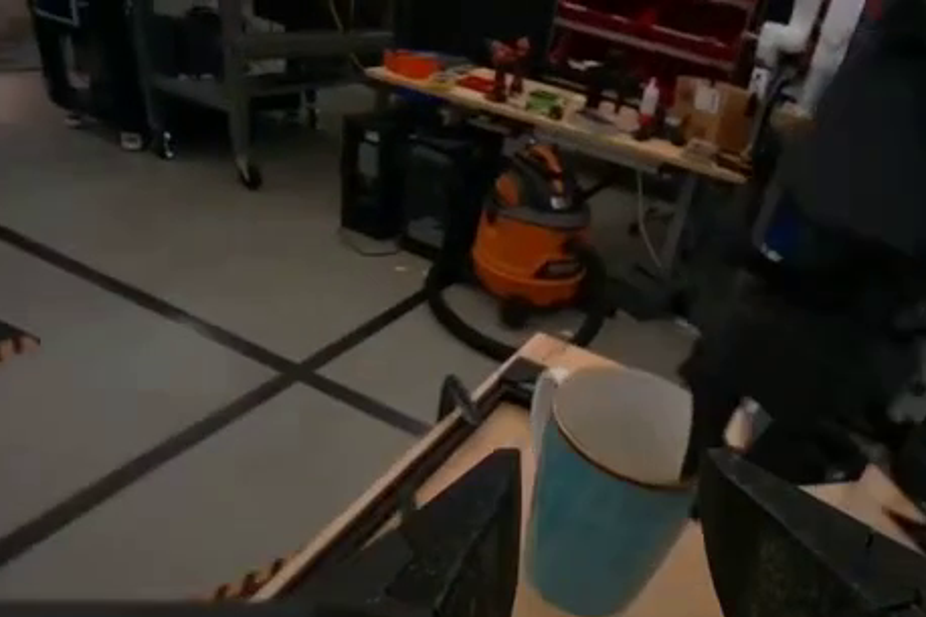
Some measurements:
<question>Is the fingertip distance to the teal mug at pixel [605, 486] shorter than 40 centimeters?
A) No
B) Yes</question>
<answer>B</answer>
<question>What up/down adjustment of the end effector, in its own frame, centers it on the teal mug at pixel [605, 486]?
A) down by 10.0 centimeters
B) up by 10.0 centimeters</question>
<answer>A</answer>
